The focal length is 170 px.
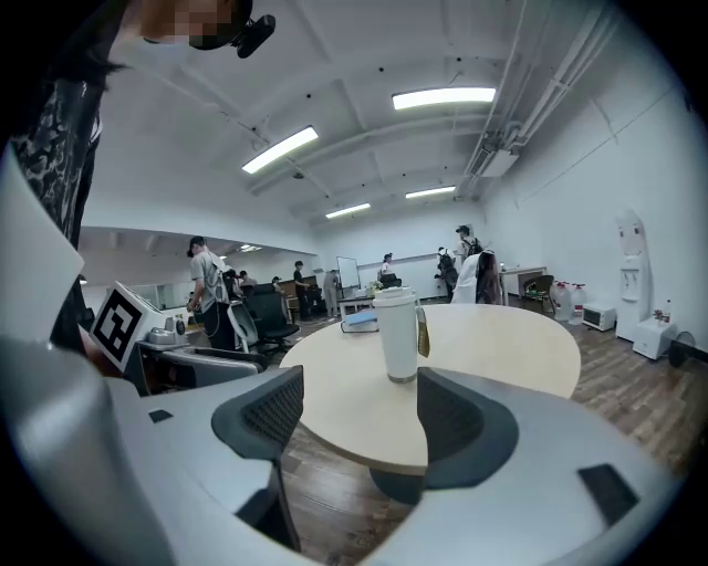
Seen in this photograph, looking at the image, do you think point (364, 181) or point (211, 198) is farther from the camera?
point (364, 181)

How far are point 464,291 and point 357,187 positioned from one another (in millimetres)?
4353

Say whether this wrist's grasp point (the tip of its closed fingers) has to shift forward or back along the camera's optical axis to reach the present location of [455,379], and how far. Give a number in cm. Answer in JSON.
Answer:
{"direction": "back", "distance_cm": 4.2}

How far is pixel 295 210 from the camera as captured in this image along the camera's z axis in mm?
4987

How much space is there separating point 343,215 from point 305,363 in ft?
19.502

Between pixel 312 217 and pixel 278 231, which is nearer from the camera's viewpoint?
pixel 278 231

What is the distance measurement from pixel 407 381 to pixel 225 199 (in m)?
4.387

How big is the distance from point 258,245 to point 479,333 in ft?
14.823

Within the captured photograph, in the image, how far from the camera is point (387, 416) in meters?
0.236

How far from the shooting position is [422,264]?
17.070 feet

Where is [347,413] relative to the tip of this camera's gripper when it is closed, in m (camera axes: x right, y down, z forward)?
(-0.009, 0.178, 0.148)

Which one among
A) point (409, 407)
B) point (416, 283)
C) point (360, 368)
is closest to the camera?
point (409, 407)

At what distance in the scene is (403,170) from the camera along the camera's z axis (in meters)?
3.721

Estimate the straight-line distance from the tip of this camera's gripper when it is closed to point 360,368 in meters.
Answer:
0.358

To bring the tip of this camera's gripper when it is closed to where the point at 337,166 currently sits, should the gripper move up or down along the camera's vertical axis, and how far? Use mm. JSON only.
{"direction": "up", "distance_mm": 2750}

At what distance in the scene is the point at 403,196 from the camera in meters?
4.891

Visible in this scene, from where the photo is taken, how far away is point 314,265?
20.482 feet

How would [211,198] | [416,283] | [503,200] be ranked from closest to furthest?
[211,198] → [503,200] → [416,283]

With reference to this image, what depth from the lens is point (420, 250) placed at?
5158 millimetres

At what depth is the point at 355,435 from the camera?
0.204m

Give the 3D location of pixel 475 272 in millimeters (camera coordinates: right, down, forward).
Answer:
(801, -84, 998)

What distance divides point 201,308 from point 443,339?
2.099 metres

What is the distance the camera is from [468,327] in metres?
0.559

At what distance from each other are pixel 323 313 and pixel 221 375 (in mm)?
5774

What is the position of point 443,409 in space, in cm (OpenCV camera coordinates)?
(4.0, 5.8, 6.2)

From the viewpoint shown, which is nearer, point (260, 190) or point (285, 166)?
point (285, 166)

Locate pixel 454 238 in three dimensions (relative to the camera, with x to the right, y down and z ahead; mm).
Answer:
(3100, -1491, 4811)
